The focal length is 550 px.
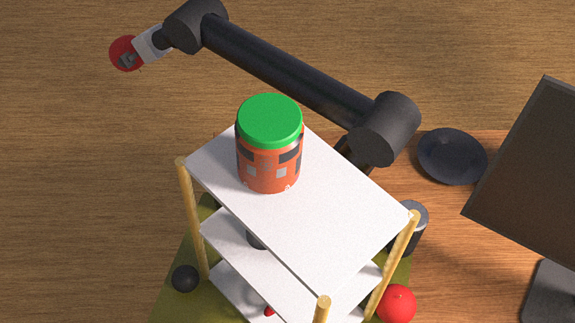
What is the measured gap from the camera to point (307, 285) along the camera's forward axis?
63.1 centimetres

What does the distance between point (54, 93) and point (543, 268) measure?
6.407 feet

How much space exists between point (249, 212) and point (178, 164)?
11.9 cm

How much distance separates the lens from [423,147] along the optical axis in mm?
1214

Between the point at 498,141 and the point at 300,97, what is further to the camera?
the point at 498,141

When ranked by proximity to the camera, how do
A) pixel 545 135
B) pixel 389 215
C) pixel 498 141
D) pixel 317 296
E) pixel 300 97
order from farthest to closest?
pixel 498 141 → pixel 300 97 → pixel 545 135 → pixel 389 215 → pixel 317 296

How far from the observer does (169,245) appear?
74.34 inches

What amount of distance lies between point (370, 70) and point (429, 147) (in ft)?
4.053

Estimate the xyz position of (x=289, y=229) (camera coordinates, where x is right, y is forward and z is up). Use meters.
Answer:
(0.002, 0.668, -0.084)

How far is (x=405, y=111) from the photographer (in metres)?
0.847

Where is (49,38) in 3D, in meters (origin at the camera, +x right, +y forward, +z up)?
(-1.064, 2.439, 0.550)

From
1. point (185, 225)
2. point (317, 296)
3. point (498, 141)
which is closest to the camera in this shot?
point (317, 296)

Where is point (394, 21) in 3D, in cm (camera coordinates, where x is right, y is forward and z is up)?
(51.0, 258.8, 66.6)

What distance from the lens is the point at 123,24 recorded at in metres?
2.508

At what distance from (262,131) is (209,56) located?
6.156 ft

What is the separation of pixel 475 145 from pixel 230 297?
25.07 inches

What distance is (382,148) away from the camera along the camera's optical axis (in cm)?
83.2

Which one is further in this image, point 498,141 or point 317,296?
point 498,141

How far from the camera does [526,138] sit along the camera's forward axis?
78.0cm

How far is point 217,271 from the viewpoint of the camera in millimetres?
1031

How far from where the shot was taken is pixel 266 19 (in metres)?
2.563

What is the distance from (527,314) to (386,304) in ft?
0.905
